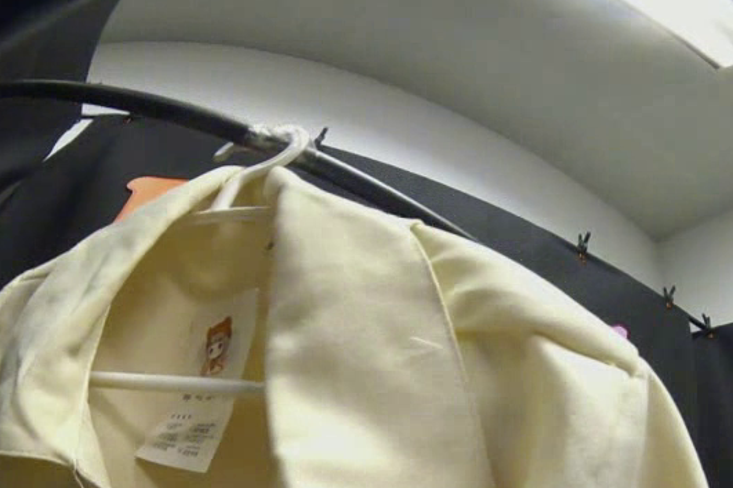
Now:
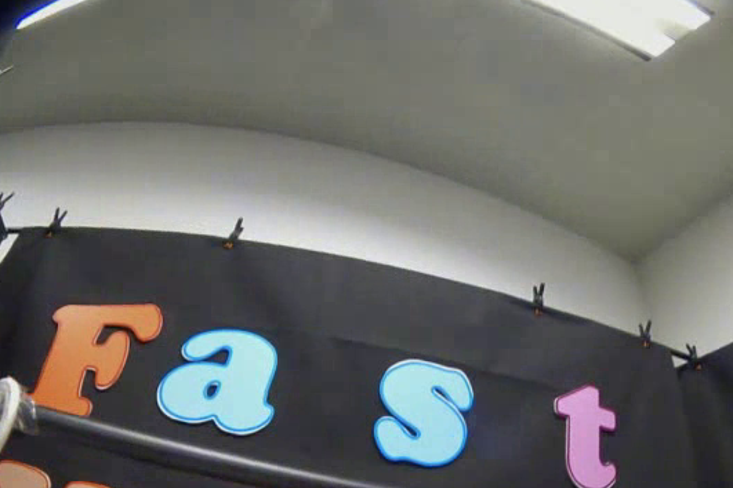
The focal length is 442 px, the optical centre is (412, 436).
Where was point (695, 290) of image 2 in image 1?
[712, 272]
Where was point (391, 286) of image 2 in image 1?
[460, 209]
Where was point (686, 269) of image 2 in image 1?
[708, 255]
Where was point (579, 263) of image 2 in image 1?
[612, 230]
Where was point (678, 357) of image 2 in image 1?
[694, 324]
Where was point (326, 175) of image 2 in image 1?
[387, 111]
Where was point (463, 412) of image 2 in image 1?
hidden
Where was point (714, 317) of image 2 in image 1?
[728, 297]
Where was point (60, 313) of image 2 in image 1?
[134, 182]
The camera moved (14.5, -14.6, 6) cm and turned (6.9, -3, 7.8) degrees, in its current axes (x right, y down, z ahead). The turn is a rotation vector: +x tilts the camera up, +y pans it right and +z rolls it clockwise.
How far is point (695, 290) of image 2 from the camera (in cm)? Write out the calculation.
Match in image 1: (712, 272)
Lens distortion: too large to triangulate
Depth by eye ~ 187.2 cm
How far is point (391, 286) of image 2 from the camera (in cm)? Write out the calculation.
Match in image 1: (460, 209)
Lens distortion: too large to triangulate
Depth by eye ~ 101.1 cm
